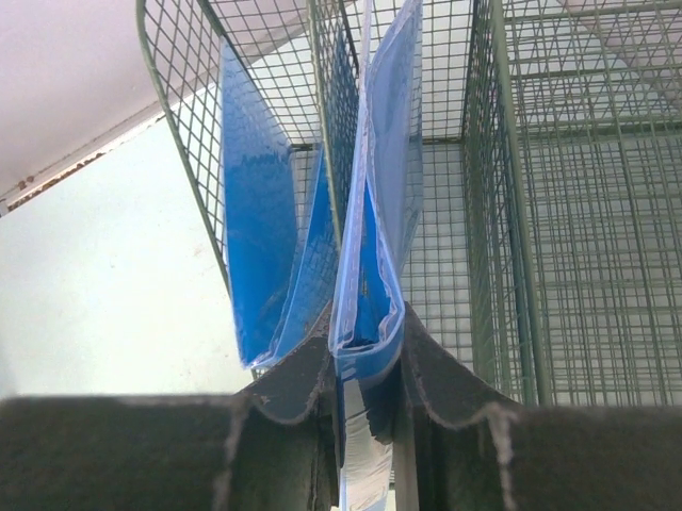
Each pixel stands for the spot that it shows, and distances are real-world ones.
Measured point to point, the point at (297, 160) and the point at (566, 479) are 46 centimetres apart.
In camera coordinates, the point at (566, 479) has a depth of 3 centimetres.
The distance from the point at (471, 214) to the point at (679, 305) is 19 centimetres.
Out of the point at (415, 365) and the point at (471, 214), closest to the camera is the point at (415, 365).
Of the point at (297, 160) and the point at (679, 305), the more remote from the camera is the point at (297, 160).
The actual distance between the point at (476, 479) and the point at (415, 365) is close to 5 centimetres.
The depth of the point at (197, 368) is 43 centimetres.
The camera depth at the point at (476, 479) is 4 centimetres.
